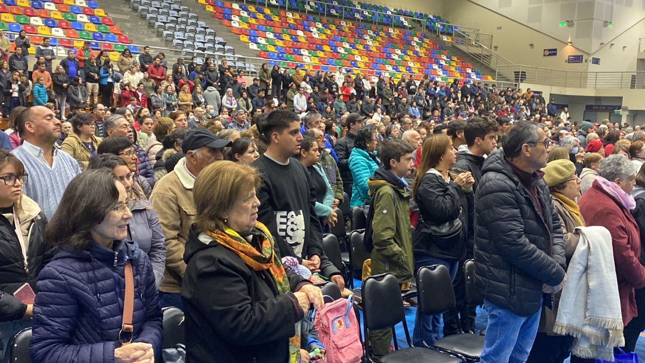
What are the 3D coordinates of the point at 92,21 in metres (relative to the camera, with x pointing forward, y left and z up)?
(15.73, 6.39, 4.44)

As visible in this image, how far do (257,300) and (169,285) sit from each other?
1.29 m

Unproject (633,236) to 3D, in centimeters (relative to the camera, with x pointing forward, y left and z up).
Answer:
(346, -189, -33)

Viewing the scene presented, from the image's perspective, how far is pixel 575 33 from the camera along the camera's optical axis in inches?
975

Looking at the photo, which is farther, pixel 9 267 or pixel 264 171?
pixel 264 171

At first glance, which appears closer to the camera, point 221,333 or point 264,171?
point 221,333

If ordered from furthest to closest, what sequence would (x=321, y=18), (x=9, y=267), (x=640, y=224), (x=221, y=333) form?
1. (x=321, y=18)
2. (x=640, y=224)
3. (x=9, y=267)
4. (x=221, y=333)

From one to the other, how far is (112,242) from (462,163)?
9.90 ft

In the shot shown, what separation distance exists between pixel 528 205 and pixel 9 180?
2526mm

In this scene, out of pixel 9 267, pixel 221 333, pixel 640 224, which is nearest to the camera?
pixel 221 333

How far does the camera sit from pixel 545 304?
10.4 ft

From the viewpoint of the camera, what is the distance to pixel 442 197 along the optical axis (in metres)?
4.01

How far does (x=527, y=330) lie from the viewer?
306 centimetres

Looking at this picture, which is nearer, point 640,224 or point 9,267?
point 9,267

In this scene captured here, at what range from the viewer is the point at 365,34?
23754mm

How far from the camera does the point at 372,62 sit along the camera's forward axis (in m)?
21.9

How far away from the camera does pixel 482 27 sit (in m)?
27.8

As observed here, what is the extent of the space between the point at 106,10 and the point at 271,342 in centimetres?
1709

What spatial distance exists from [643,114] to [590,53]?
345 cm

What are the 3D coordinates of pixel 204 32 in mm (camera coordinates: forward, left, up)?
(17720, 3686, 4654)

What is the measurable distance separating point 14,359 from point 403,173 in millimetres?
2682

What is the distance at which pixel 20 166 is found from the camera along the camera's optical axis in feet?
8.80

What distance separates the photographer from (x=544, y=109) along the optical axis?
2249 centimetres
